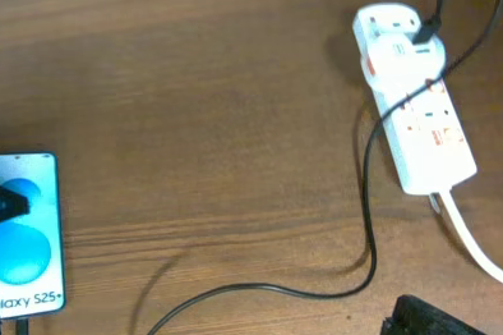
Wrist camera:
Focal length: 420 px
lateral gap from the gripper to the phone (cm) ... 15.9 left
fingers to the phone forward along the approach axis (cm) ... 23.1
